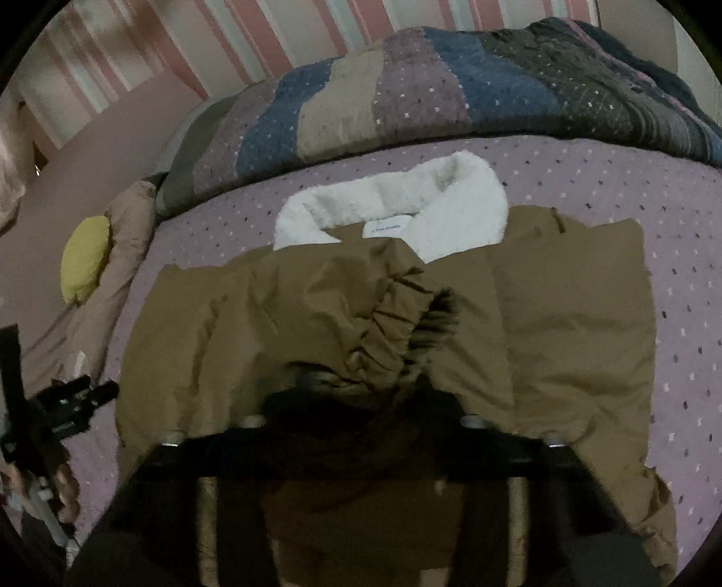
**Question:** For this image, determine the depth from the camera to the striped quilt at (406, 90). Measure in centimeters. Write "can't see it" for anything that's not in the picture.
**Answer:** The striped quilt at (406, 90) sits 38.3 centimetres from the camera.

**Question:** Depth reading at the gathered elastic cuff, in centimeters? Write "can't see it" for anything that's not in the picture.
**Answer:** Seen from the camera, the gathered elastic cuff lies at a depth of 16.8 centimetres.

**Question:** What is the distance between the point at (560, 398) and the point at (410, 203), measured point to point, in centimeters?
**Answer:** Going straight from the point at (560, 398) to the point at (410, 203) covers 24.3 centimetres.

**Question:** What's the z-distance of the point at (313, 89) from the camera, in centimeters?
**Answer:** The point at (313, 89) is at a depth of 55.2 centimetres.

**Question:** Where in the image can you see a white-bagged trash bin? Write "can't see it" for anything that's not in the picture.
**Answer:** can't see it

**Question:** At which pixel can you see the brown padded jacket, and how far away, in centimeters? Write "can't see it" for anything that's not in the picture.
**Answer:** (563, 325), 14.4 centimetres

